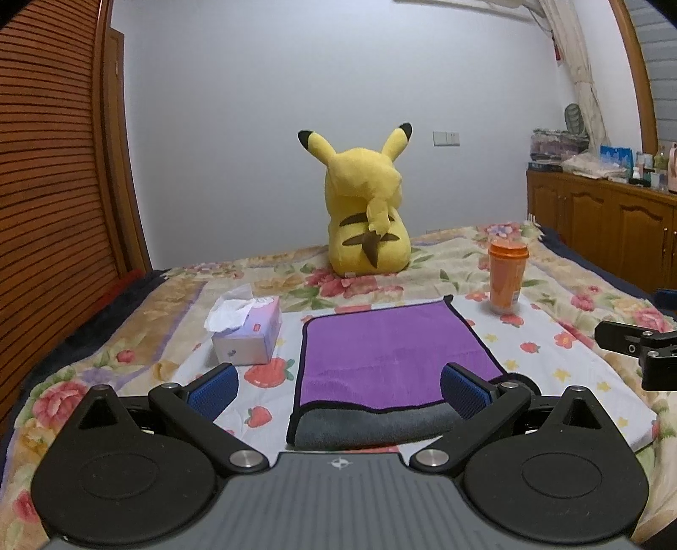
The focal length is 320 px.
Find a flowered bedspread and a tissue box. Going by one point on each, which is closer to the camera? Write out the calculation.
Flowered bedspread: pixel (147, 350), depth ≈ 56.5 cm
Tissue box: pixel (250, 344), depth ≈ 48.6 cm
Compare the depths: 48.6 < 56.5
Answer: tissue box
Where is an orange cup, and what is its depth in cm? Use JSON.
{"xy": [508, 257], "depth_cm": 51.8}
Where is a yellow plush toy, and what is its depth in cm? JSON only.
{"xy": [363, 184], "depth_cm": 78.5}
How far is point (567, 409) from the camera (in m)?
0.070
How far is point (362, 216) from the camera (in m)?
0.849
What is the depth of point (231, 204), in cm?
179.2
